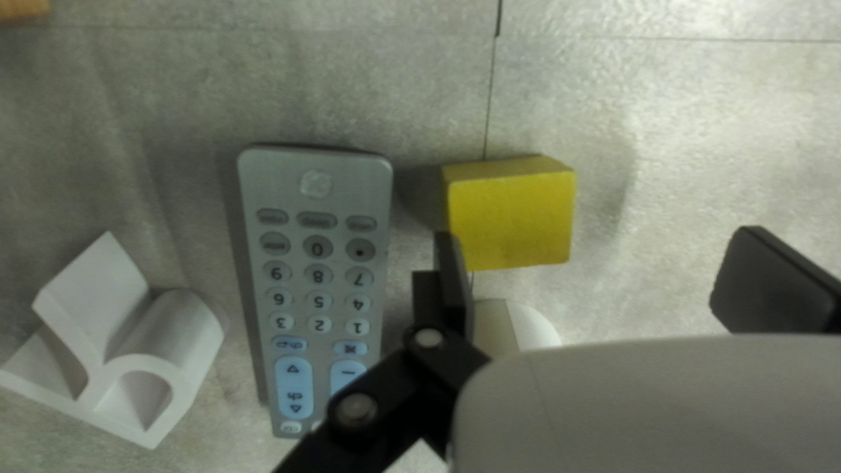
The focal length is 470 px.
For my lab report, what is the width of the yellow block at pixel column 512, row 194? Measure in cm. No need to be exact.
4cm
What's the camera's distance to the yellow block at pixel column 512, row 194? Measure in cm. No need to be exact.
15cm
